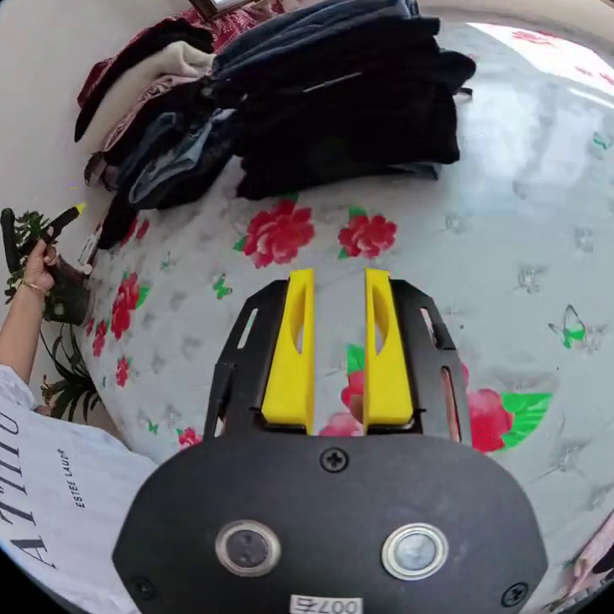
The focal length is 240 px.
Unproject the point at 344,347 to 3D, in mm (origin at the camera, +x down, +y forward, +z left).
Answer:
(48, 277, -44)

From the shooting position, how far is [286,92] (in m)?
0.241

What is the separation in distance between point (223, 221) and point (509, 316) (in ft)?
1.681

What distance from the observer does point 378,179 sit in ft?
1.065

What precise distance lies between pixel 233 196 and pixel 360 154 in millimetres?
313

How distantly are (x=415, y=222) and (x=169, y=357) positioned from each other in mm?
484

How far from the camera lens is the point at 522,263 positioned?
0.203m

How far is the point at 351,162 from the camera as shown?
0.978 feet

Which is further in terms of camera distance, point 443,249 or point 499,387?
point 443,249

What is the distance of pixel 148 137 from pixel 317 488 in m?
0.631

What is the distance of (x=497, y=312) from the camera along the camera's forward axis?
0.208 m

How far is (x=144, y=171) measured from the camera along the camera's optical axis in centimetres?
44.6

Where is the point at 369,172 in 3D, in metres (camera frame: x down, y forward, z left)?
(-0.209, 0.322, -0.098)

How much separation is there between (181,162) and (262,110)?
10.46 inches

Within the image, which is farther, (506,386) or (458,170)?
(458,170)

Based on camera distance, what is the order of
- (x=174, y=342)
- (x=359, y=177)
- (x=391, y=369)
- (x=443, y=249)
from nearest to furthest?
1. (x=391, y=369)
2. (x=443, y=249)
3. (x=359, y=177)
4. (x=174, y=342)

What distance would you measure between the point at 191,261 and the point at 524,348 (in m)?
0.574

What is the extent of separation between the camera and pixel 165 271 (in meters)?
0.504

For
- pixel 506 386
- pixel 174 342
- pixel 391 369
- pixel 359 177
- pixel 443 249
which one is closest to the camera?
pixel 391 369

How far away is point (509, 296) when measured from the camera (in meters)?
0.205

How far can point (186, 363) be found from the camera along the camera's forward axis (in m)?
0.389

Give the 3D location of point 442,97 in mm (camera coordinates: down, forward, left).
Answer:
(-271, 196, -177)

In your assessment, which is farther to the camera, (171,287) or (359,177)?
(171,287)
